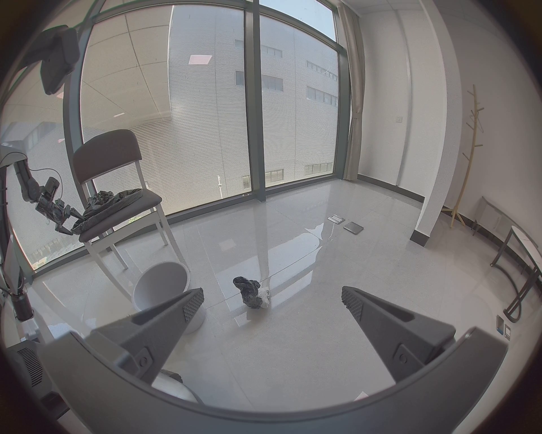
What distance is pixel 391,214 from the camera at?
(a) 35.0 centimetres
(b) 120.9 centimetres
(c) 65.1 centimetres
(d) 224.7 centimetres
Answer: b
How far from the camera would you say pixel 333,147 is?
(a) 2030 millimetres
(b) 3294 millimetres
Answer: a
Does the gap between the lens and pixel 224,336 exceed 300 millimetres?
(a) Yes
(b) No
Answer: a
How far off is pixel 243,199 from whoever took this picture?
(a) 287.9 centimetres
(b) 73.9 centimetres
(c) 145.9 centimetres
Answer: c
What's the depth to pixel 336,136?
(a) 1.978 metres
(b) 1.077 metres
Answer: a
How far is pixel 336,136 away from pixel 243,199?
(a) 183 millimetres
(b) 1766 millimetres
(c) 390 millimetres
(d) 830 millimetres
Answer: b
